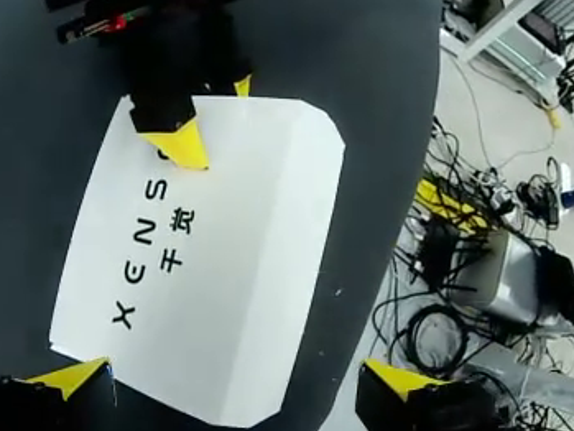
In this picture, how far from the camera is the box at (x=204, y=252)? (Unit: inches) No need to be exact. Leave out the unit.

7

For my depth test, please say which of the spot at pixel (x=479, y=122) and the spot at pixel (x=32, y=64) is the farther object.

spot at pixel (x=479, y=122)

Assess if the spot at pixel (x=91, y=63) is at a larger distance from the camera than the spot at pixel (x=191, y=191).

Yes.

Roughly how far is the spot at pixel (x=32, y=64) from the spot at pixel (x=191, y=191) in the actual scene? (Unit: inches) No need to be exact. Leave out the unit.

10

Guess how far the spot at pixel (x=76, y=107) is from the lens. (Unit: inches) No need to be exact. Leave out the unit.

10

